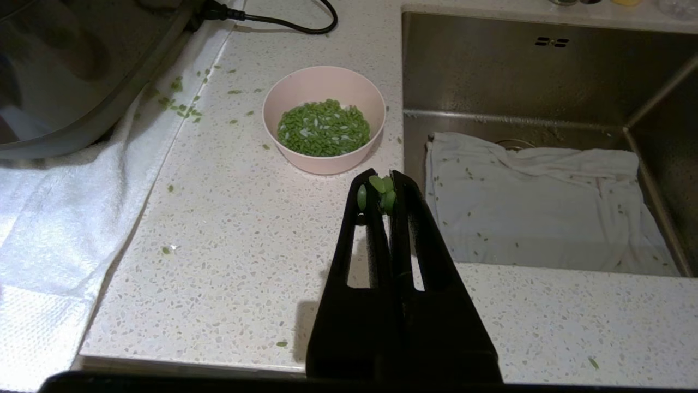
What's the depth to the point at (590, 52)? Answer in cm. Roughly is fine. 54
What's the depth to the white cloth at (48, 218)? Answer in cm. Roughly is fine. 31
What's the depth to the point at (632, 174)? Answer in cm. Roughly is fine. 58
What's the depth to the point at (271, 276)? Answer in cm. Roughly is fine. 29
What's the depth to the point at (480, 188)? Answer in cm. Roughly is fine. 57
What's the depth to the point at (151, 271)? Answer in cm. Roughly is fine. 29
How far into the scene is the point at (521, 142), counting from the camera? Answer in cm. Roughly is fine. 62
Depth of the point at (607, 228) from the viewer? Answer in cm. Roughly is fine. 55
